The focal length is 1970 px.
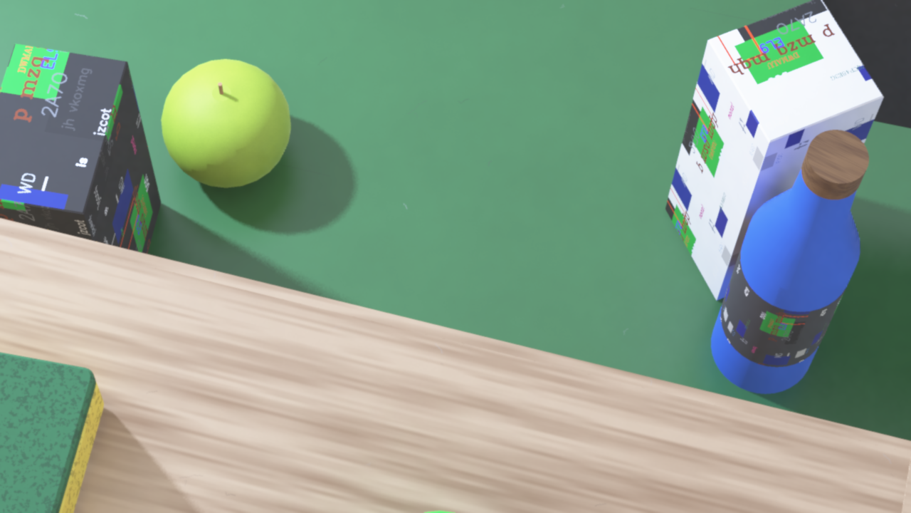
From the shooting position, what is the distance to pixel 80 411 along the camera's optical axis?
58.2 cm

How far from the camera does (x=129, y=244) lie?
113.2 cm

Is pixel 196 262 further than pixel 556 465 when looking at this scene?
Yes

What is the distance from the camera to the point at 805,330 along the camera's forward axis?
3.524 ft

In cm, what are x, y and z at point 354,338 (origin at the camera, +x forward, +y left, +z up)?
(62.0, 3.2, -2.6)

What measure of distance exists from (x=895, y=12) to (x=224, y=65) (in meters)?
0.390

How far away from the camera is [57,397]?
1.915 ft

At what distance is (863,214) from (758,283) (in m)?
0.189

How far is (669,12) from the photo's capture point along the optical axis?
1269 millimetres

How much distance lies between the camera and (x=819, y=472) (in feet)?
1.982

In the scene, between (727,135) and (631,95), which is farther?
(631,95)

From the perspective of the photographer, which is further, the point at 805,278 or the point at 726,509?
the point at 805,278

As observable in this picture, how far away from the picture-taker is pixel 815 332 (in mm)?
1084

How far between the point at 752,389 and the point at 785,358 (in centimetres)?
4.9

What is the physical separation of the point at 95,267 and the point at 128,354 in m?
0.033

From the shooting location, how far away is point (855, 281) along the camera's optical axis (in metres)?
1.187

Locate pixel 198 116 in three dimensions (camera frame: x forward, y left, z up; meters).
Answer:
(1.150, 0.150, 0.082)
